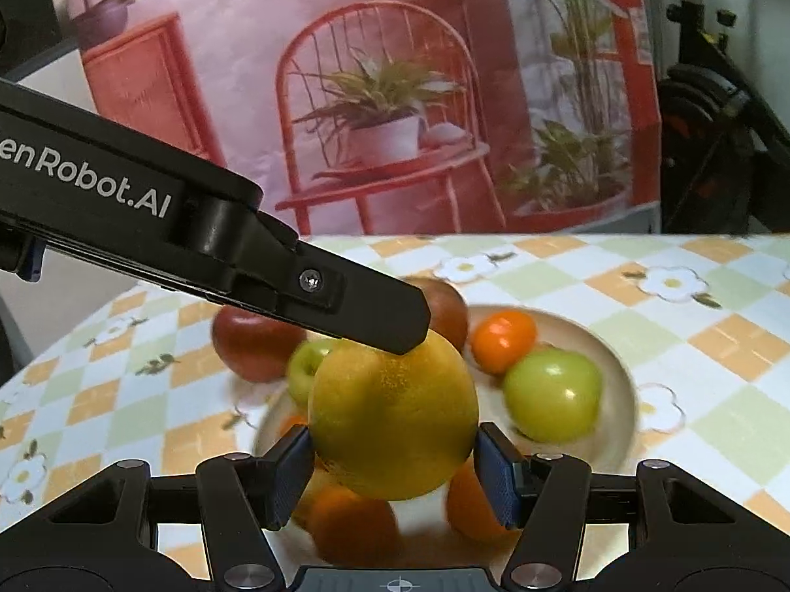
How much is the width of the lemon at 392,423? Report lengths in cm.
5 cm
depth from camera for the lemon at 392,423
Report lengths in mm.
126 mm
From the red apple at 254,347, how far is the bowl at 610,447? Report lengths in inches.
9 in
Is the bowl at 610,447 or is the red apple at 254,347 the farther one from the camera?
the red apple
